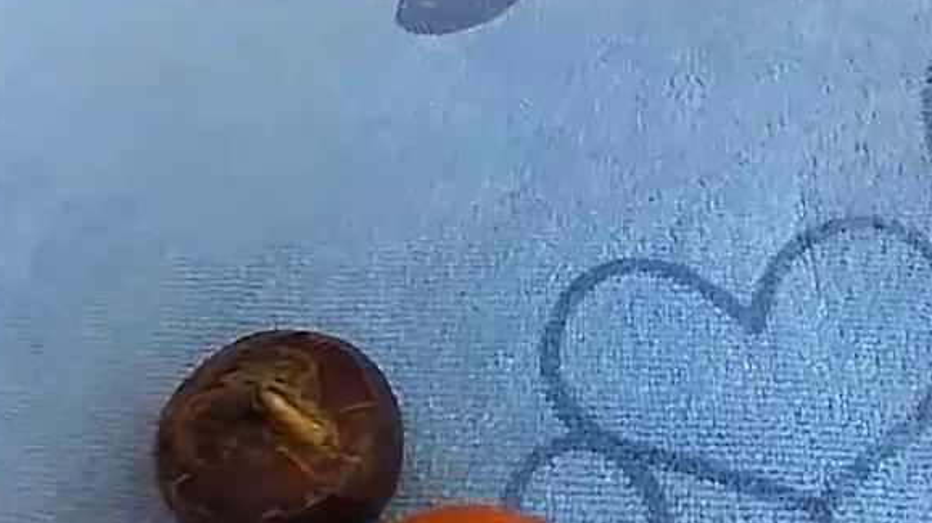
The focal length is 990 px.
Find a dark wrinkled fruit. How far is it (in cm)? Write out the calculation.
Pixel: (285, 435)
Edge pixels: (156, 444), (401, 444)
Span in pixels = 401 − 156 = 245 px
Real span ≈ 4.0 cm
Depth = focal length × real span / span in pixels = 990 × 4.0 / 245 = 16.2 cm
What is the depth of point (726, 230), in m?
0.185
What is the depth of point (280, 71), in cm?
24.9
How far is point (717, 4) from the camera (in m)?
0.235
